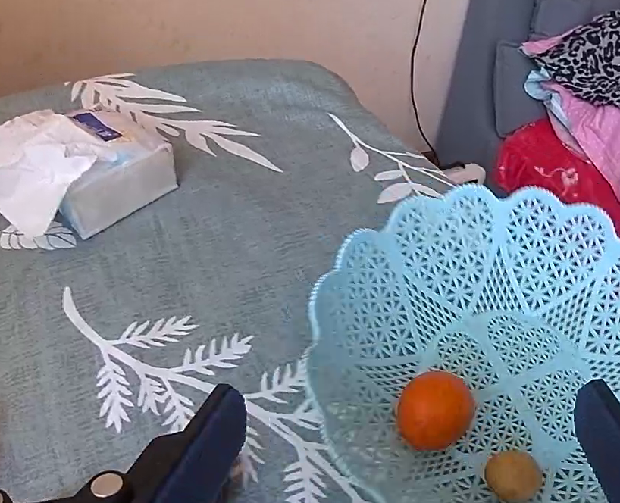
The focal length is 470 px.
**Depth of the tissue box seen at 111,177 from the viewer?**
31.0 cm

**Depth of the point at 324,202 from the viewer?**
36.5 cm

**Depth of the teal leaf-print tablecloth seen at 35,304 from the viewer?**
26.9 cm

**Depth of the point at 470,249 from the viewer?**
28.0 cm

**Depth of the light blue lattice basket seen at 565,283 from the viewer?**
26.3 cm

